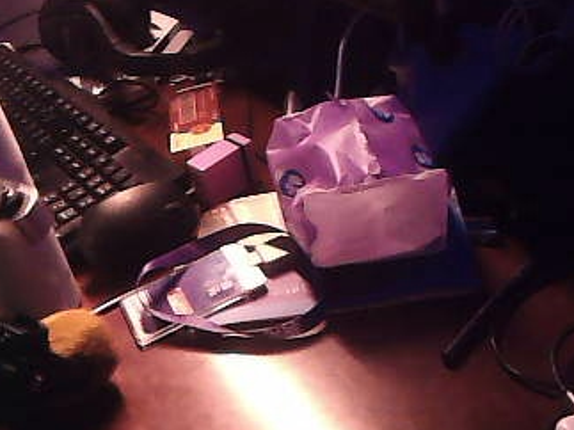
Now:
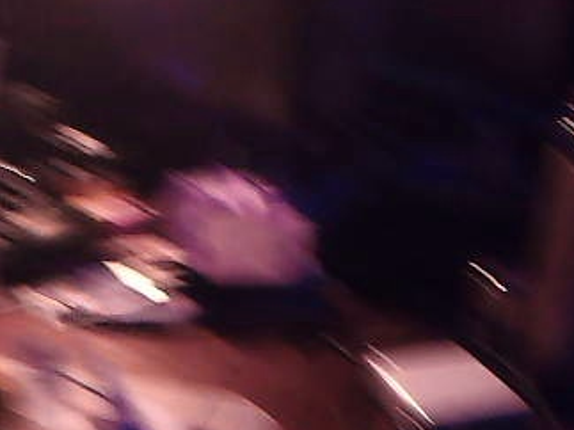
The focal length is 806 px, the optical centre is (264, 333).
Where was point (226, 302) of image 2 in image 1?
[345, 281]
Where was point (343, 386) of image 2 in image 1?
[507, 427]
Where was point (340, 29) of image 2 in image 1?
out of view
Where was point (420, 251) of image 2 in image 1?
out of view
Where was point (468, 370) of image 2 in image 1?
out of view
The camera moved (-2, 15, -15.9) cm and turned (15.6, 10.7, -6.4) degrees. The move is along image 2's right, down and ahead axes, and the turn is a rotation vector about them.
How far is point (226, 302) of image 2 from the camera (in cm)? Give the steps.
Match in image 1: (345, 281)
Lens distortion: small
Corrected for the turn = (345, 281) rotated by (-15.6, -10.7, 6.4) degrees = (186, 504)
Disparity in y = 504 - 302 = 202 px
Pixels from centre = 504 - 333 = 171 px
Depth = (focal length × move down - pixels from centre × move ahead) / disparity = (806 × 15 - 171 × (-15.9)) / 202 = (12090 - (-2718.9)) / 202 = 14808.9 / 202 = 73.3 cm
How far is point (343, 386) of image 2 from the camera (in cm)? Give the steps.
Match in image 1: (507, 427)
Lens distortion: small
Corrected for the turn = (507, 427) rotated by (-15.6, -10.7, 6.4) degrees = (336, 675)
Disparity in y = 675 - 386 = 289 px
Pixels from centre = 675 - 333 = 342 px
Depth = (focal length × move down - pixels from centre × move ahead) / disparity = (806 × 15 - 342 × (-15.9)) / 289 = (12090 - (-5437.8)) / 289 = 17527.8 / 289 = 60.6 cm
